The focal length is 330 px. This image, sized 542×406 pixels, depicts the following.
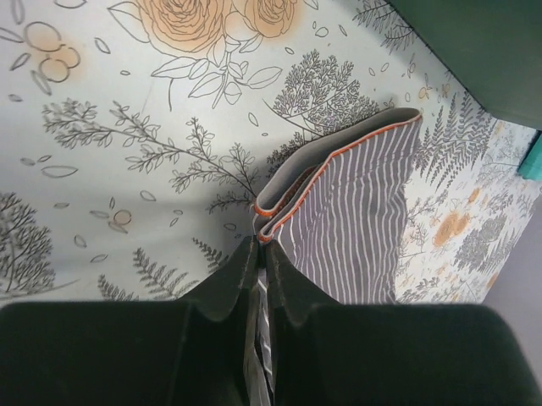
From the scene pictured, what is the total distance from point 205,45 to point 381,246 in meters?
0.189

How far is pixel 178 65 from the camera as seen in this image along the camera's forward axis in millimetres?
133

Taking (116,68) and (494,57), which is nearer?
(116,68)

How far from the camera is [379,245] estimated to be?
9.85 inches

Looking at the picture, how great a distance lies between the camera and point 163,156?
0.145 meters

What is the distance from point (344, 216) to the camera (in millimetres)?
214

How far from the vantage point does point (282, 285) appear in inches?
3.56

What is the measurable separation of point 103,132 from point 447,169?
30.5 centimetres

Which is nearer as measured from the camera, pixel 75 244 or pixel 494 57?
pixel 75 244

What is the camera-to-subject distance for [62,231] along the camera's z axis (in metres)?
0.133

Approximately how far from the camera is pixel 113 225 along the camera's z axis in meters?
0.145

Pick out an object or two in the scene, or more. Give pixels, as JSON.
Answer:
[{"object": "cloth", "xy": [365, 212]}]

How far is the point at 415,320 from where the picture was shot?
0.107 ft

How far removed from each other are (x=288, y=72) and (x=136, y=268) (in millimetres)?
122

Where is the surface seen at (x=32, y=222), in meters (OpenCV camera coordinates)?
(-0.088, 0.006, 0.125)

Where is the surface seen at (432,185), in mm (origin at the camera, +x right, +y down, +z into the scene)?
(159, -19, 312)

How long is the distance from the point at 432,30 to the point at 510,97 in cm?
10.1

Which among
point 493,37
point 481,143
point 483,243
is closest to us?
point 493,37
